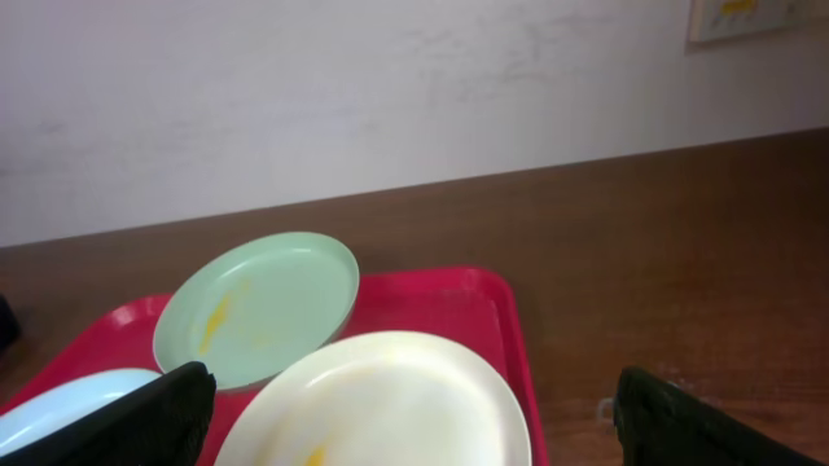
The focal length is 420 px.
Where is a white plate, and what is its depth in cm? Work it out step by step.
Position in the image: (390, 401)
Opposite edges: (255, 398), (516, 398)
Apparent size = 516 - 255 = 261 px
Actual size: about 17.3 cm
Depth = focal length * actual size / apparent size = 420 * 17.3 / 261 = 27.8 cm
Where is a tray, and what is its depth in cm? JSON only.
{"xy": [454, 304], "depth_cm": 37.6}
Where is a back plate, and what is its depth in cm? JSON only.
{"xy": [261, 304], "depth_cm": 40.3}
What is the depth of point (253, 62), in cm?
55.5
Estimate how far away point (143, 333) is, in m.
0.415
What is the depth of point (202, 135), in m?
0.604
